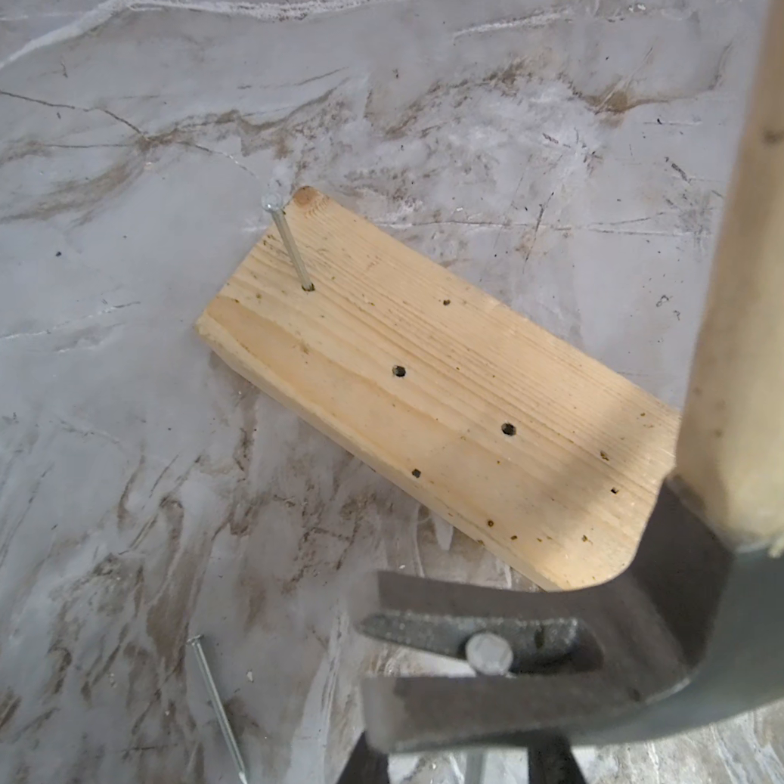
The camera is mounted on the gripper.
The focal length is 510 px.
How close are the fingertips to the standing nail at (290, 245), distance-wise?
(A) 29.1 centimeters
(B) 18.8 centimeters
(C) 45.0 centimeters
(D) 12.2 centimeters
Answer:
B
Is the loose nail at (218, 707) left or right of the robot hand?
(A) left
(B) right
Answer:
A
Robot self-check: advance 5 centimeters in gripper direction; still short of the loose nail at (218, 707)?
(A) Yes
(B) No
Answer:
A
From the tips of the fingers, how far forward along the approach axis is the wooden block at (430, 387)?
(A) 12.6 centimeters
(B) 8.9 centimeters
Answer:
A
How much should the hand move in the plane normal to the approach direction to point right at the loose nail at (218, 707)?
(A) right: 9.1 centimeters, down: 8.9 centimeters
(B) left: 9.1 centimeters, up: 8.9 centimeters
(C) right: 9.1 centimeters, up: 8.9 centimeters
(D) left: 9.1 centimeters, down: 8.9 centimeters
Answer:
D
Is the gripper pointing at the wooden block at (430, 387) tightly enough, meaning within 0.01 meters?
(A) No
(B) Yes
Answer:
A
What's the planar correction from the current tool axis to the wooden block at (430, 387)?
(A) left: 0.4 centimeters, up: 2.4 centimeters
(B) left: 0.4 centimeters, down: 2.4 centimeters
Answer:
A
